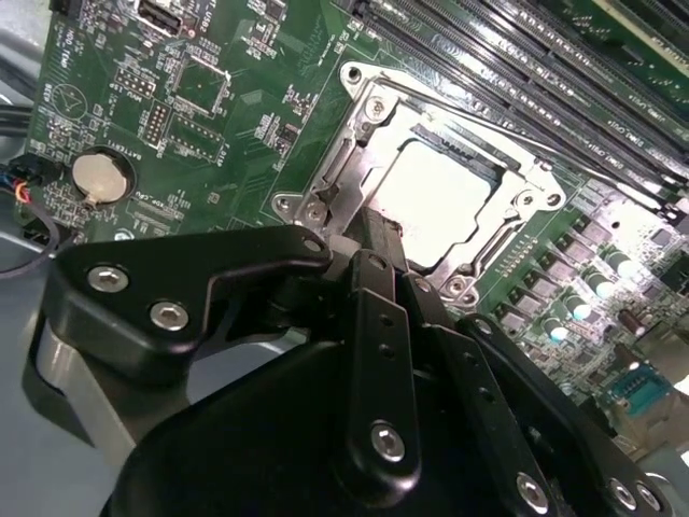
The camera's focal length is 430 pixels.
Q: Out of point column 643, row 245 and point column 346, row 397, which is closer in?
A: Point column 346, row 397
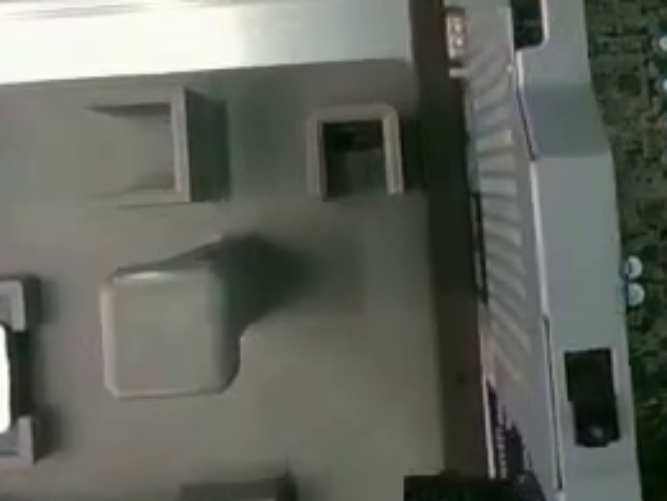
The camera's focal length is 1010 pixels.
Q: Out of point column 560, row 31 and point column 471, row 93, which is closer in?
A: Point column 560, row 31
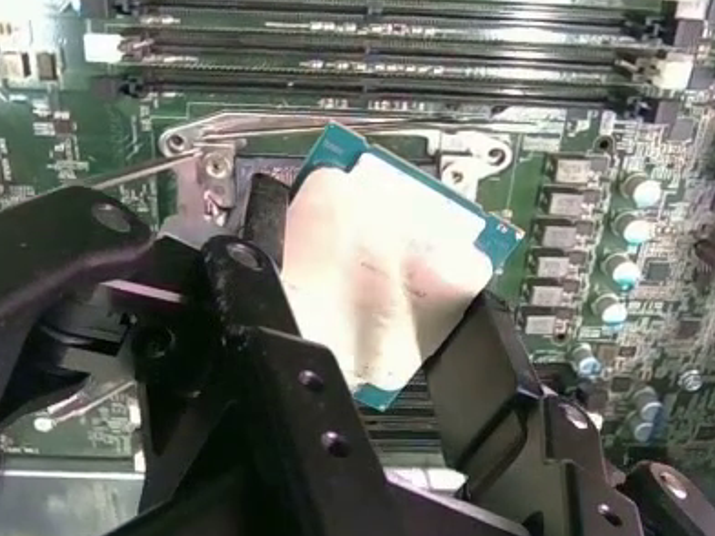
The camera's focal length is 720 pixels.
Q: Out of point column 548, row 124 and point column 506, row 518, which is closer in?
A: Point column 506, row 518
